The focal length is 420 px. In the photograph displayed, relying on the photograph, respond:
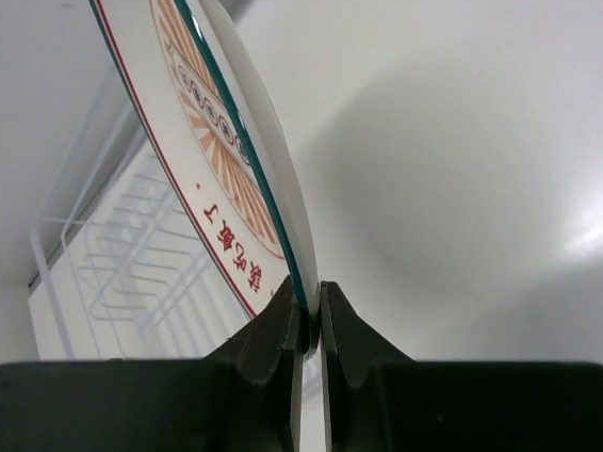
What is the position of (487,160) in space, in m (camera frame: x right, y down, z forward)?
(0.139, -0.049, 0.308)

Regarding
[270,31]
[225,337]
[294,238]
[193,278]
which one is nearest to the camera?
[294,238]

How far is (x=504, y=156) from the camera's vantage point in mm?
301

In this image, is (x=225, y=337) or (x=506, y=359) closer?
(x=506, y=359)

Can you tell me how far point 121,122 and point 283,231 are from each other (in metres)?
0.618

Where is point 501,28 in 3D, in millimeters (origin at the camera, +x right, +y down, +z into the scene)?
(148, -146, 303)

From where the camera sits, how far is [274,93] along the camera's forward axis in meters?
0.450

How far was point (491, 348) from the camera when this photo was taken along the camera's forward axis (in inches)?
11.94

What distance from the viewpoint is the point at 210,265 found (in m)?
0.516

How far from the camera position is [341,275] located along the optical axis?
39.1 centimetres

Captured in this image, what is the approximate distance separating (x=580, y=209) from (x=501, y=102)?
0.309ft

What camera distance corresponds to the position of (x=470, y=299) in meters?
0.314

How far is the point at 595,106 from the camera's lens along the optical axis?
265 millimetres

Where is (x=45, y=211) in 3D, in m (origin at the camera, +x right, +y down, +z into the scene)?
(-0.459, -0.026, 0.762)

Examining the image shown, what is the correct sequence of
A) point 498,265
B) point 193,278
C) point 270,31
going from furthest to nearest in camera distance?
point 193,278 → point 270,31 → point 498,265

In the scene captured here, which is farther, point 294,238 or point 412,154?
point 412,154

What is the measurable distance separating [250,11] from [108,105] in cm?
27.6

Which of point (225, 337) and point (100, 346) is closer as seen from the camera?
point (225, 337)

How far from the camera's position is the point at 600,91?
0.863ft

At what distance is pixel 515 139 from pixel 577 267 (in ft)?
0.323

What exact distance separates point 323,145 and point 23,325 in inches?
36.53

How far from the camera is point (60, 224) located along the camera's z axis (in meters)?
0.806

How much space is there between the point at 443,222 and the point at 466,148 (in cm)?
5.9
